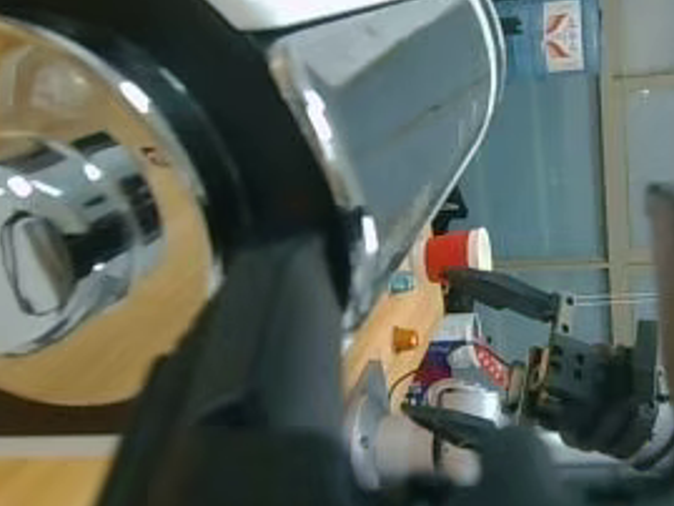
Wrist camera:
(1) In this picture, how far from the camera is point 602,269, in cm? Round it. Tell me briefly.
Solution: Point 602,269 sits 245 cm from the camera.
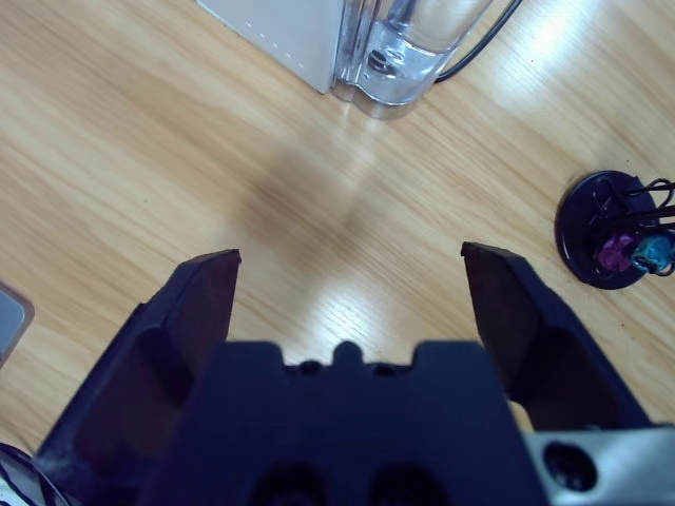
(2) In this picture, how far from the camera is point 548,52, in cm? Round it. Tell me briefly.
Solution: Point 548,52 sits 29 cm from the camera.
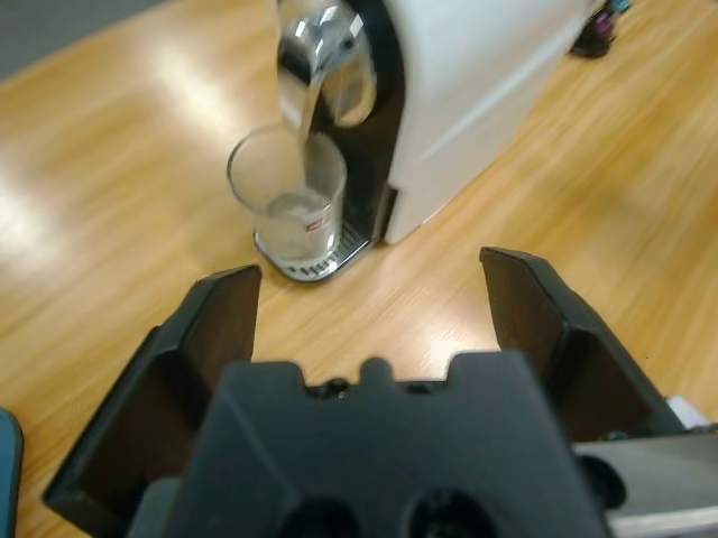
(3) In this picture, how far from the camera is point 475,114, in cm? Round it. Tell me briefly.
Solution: Point 475,114 sits 21 cm from the camera.
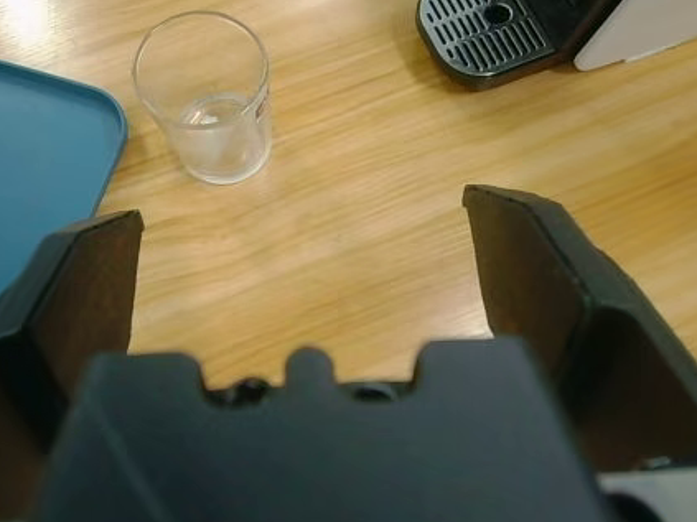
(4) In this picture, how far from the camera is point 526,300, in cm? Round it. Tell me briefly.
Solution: Point 526,300 sits 10 cm from the camera.
